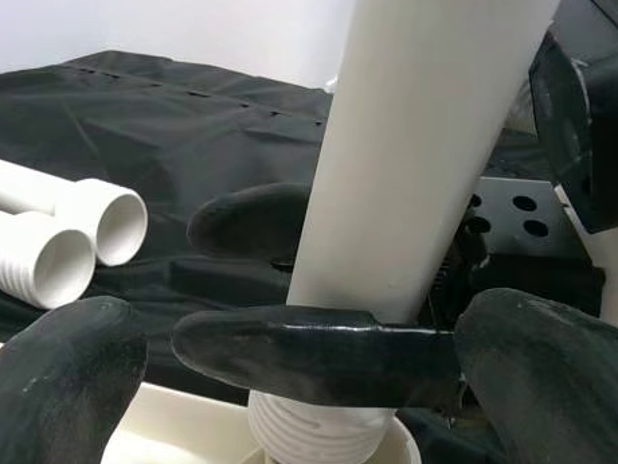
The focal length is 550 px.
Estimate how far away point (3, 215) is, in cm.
27.8
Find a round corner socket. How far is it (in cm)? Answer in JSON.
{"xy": [40, 261], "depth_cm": 26.2}
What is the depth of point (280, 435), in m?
0.152
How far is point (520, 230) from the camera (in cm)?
13.0
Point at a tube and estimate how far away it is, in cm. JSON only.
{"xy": [106, 211], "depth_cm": 29.7}
